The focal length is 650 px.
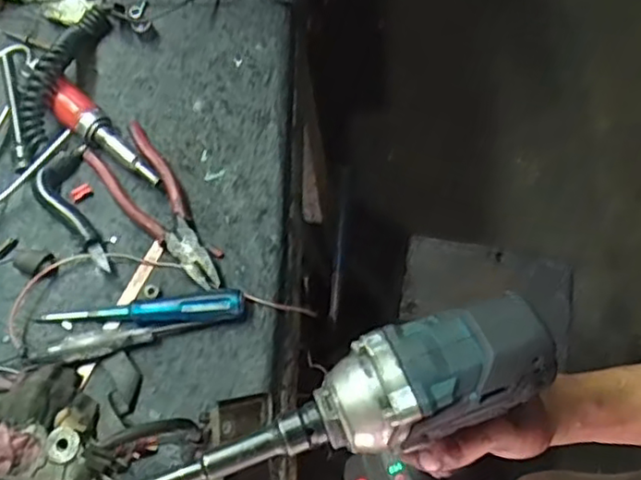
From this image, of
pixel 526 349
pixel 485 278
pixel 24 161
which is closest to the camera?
pixel 526 349

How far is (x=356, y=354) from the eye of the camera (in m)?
0.35

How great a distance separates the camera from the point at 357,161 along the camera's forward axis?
170.9 cm

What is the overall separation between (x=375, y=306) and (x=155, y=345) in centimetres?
55.7

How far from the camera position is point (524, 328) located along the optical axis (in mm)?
341

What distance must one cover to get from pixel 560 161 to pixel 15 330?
1.41 meters

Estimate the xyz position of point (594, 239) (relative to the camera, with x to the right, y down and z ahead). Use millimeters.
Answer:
(619, -1, 1466)

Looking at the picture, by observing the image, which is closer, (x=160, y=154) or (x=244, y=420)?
(x=244, y=420)

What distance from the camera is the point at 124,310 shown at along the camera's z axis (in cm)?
60.6

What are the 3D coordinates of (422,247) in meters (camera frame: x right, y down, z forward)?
(0.158, 0.012, 1.002)

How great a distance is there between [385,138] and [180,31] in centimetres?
98.1

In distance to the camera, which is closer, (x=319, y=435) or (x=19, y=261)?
(x=319, y=435)

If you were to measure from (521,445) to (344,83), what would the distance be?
128.9 centimetres

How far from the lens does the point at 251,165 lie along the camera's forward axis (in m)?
0.67

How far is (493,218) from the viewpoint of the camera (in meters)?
1.82

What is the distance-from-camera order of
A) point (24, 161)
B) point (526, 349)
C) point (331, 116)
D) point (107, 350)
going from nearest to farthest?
point (526, 349)
point (107, 350)
point (24, 161)
point (331, 116)

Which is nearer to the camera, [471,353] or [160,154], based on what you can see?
[471,353]

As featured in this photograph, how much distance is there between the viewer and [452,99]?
163.1cm

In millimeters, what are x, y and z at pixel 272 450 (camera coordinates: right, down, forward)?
(-26, 114, 349)

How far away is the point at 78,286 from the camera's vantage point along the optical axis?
62.9 cm

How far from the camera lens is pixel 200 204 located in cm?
66.1

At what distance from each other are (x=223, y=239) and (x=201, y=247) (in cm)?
2.6

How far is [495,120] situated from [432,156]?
18.0 centimetres
